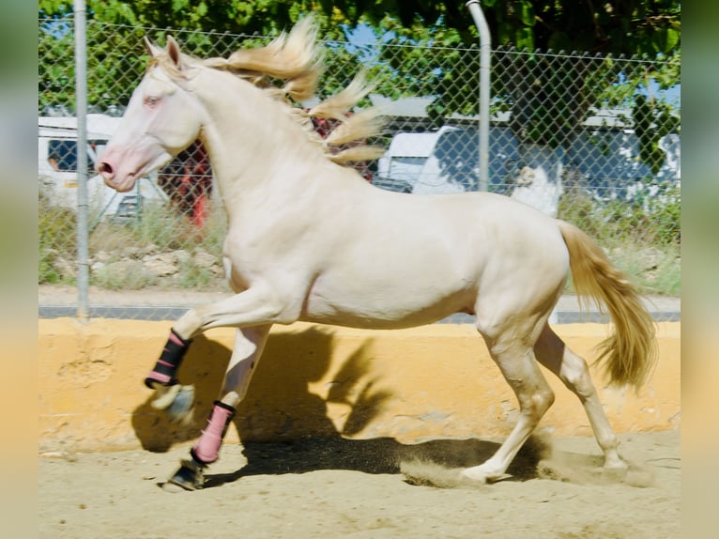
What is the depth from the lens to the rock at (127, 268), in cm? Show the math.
Opposite edges: (104, 268), (143, 267)
Actual size across the view ≈ 23.7 cm
Size in the image = sqrt((143 - 104)^2 + (268 - 267)^2) = 39 px
Focal length ≈ 1650 px
Distance = focal length * actual size / size in the image = 1650 * 23.7 / 39 = 1002.7 cm
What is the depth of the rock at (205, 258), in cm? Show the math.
Opposite edges: (192, 257), (218, 260)
Actual size across the view ≈ 16.3 cm
Size in the image = sqrt((218 - 192)^2 + (260 - 257)^2) = 26 px
Distance = focal length * actual size / size in the image = 1650 * 16.3 / 26 = 1034.4 cm
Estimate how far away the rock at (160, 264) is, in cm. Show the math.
Opposite edges: (143, 264), (178, 264)
Actual size across the view ≈ 22.1 cm
Size in the image = 178 - 143 = 35 px
Distance = focal length * actual size / size in the image = 1650 * 22.1 / 35 = 1041.9 cm
